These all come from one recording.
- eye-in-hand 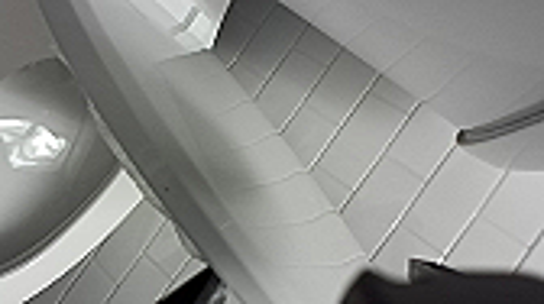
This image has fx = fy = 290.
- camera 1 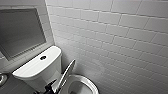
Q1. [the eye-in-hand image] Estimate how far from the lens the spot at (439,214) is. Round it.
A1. Approx. 43cm.

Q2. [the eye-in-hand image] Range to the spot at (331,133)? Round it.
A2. Approx. 50cm.

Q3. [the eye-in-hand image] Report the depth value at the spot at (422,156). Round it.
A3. Approx. 46cm.

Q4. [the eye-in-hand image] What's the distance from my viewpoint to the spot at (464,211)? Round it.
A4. Approx. 42cm.

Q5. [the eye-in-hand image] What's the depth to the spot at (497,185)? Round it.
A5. Approx. 41cm.

